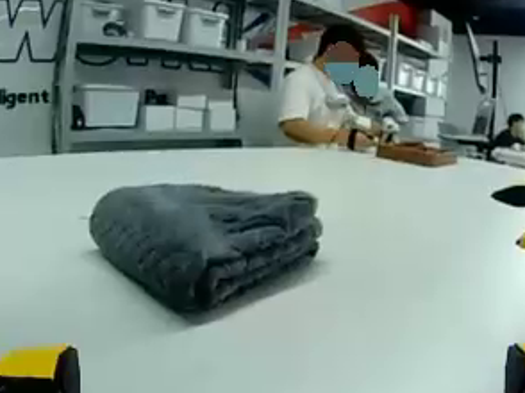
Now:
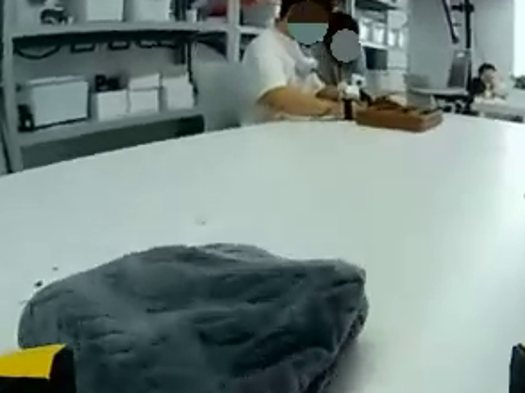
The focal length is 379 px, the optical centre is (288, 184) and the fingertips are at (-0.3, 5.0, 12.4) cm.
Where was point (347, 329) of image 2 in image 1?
[300, 227]
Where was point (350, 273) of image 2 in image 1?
[305, 195]
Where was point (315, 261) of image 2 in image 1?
[289, 192]
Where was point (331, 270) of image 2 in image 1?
[294, 194]
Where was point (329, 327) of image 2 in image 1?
[287, 221]
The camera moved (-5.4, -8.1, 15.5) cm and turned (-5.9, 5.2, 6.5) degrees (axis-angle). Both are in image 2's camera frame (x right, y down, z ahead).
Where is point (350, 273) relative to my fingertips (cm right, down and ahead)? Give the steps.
Match in image 1: (305, 195)
Lens distortion: small
With the camera's turn undone = (305, 195) rotated by (5.9, -5.2, -6.5) degrees = (270, 156)
Shift in y = 156 - 273 = -117 px
Pixels from centre = 156 - 184 = -28 px
Depth = (focal length * move down - pixels from centre * move ahead) / shift = (379 * (-8.1) - (-28) * 15.5) / (-117) = (-3069.9 - (-434)) / (-117) = -2635.9 / (-117) = 22.5 cm
Right of the camera = (x - centre x) * depth / focal length = (350 - 288) * 22.5 / 379 = 3.7 cm
Down from the camera = (y - centre y) * depth / focal length = (273 - 184) * 22.5 / 379 = 5.3 cm
From the fingertips = (right, down, depth) - fingertips = (3.7, 5.3, 22.5) - (-0.3, 5.0, 12.4) = (4.0, 0.3, 10.1) cm
If I closed now, would that point be between the fingertips? no
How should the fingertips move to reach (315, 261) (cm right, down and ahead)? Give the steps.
Match in image 1: (289, 192)
Lens distortion: small
With the camera's turn undone = (289, 192) rotated by (5.9, -5.2, -6.5) degrees = (253, 155)
Shift in y = 155 - 261 = -106 px
Pixels from centre = 155 - 184 = -29 px
Depth = (focal length * move down - pixels from centre * move ahead) / shift = (379 * (-8.1) - (-29) * 15.5) / (-106) = (-3069.9 - (-449.5)) / (-106) = -2620.4 / (-106) = 24.7 cm
Right of the camera = (x - centre x) * depth / focal length = (315 - 288) * 24.7 / 379 = 1.8 cm
Down from the camera = (y - centre y) * depth / focal length = (261 - 184) * 24.7 / 379 = 5.0 cm
From the fingertips = (right, down, depth) - fingertips = (1.8, 5.0, 24.7) - (-0.3, 5.0, 12.4) = (2.1, 0.0, 12.3) cm
If I closed now, would that point be between the fingertips? no
